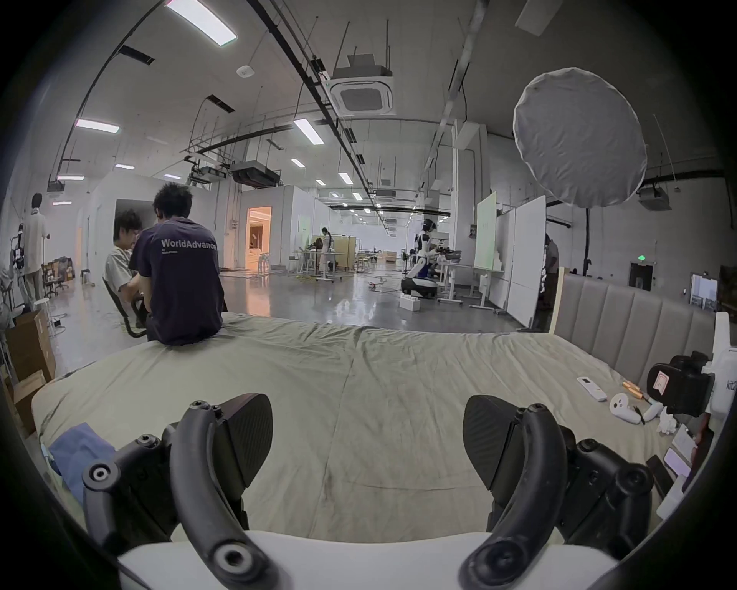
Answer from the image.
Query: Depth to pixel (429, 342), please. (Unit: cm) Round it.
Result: ~88 cm
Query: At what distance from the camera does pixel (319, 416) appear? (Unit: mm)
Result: ~415 mm
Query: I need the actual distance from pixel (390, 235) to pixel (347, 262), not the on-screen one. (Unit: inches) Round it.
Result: ~65 in
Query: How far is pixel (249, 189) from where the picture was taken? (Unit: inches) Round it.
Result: ~250 in
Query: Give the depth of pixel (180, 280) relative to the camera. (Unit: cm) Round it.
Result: ~60 cm
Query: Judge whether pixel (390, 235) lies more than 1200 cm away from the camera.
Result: no
